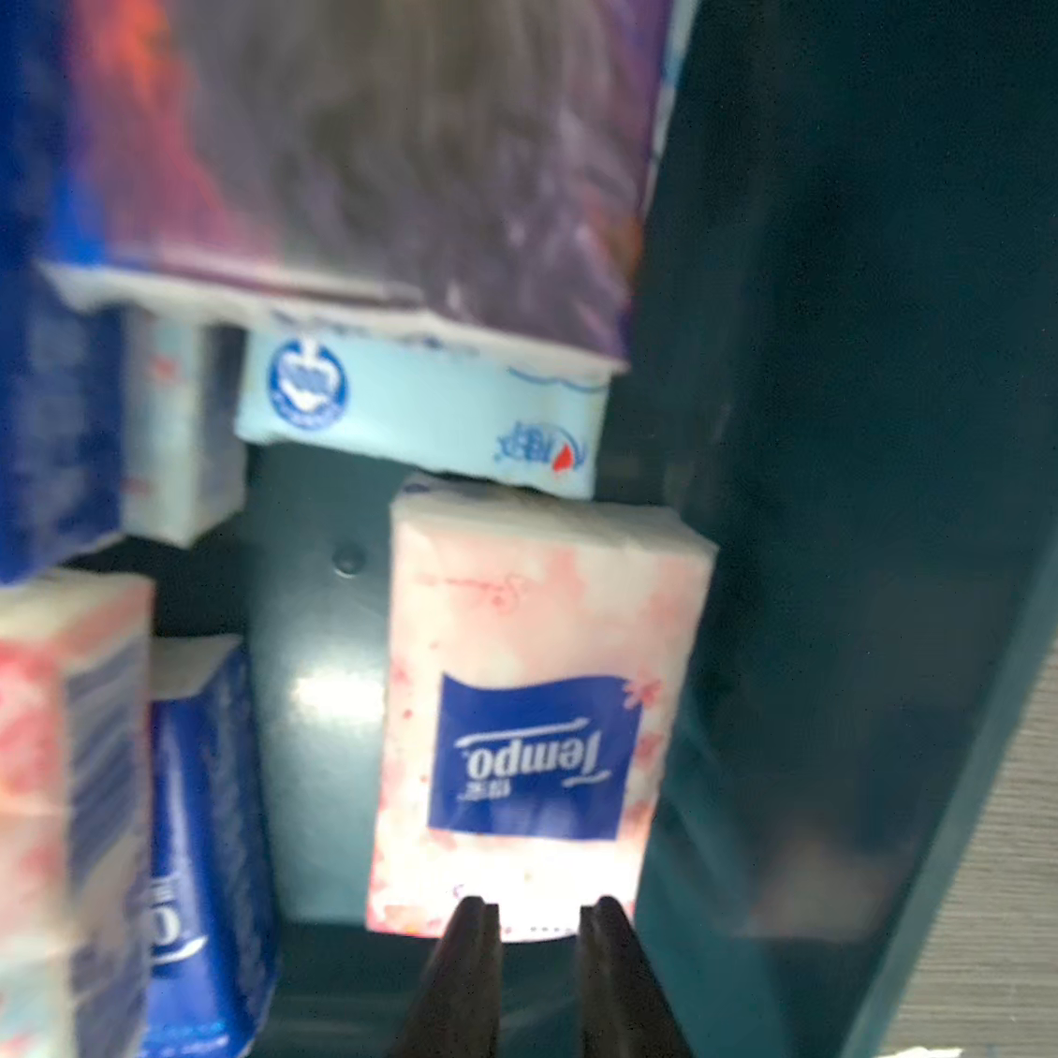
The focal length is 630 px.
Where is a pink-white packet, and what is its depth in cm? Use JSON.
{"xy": [534, 699], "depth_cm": 9.3}
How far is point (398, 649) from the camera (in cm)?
8.9
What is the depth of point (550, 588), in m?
0.089
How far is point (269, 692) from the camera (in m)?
0.128
